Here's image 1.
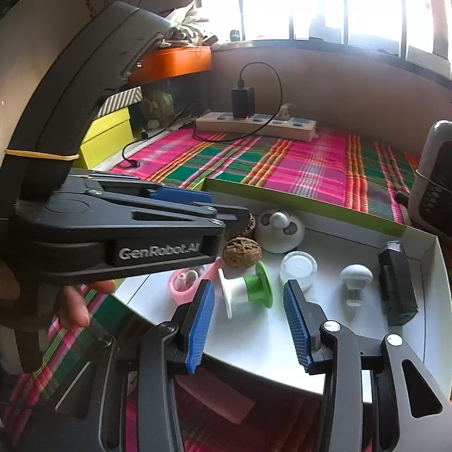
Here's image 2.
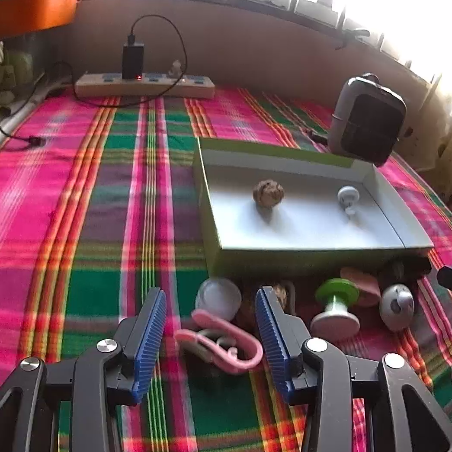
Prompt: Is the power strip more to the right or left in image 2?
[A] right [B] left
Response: [B]

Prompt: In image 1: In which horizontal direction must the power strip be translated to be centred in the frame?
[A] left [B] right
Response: [A]

